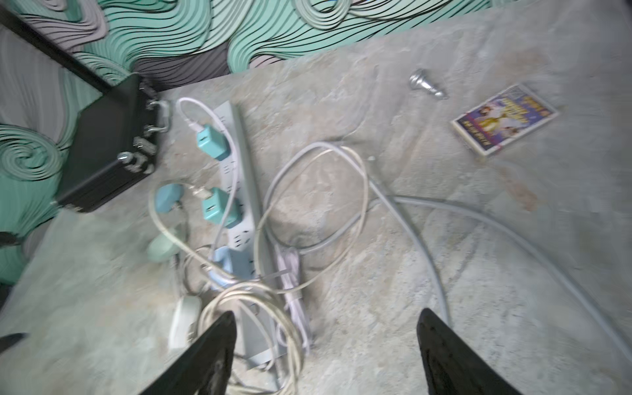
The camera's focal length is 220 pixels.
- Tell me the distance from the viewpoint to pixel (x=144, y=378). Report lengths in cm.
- 31.2 cm from the camera.
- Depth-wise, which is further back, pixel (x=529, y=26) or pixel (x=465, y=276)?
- Probably pixel (x=529, y=26).
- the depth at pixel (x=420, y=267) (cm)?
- Looks like 25.0 cm.
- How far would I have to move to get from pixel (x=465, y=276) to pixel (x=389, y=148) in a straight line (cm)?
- Around 17.5 cm, point to point.
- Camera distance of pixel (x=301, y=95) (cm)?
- Its depth is about 42.8 cm.
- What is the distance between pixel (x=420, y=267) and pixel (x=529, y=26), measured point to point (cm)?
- Approximately 36.7 cm.
